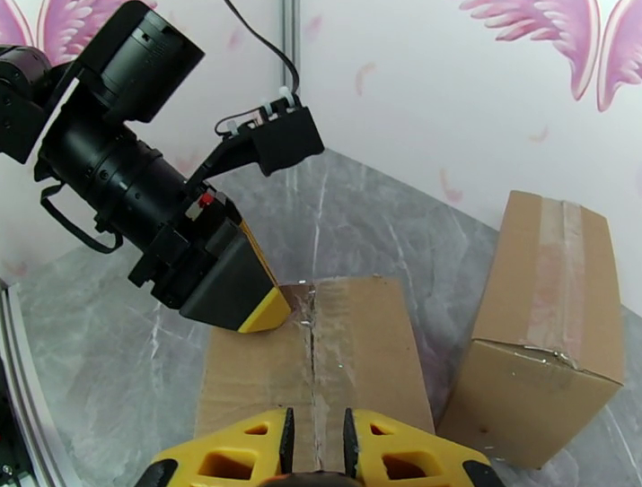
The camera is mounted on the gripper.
Determine whether the surface at <523, 295> is positioned farther from the camera than the surface at <263, 402>. (Y/N)
Y

Determine whether the surface at <240, 351> is positioned farther from the camera than the surface at <334, 114>. (Y/N)
N

Determine whether the surface at <112, 280> is positioned farther from the camera than the surface at <214, 352>. (Y/N)
Y

Tell me the distance from the viewpoint to the surface at <205, 171>. Measure in centimeters.
23.3 centimeters

Please estimate how far the surface at <205, 171> lies from the surface at <214, 352>. Measure in centimeters.
11.4 centimeters

Q: distance between the surface at <263, 402> and the surface at <240, 351>? Measure in centimeters.
3.8 centimeters

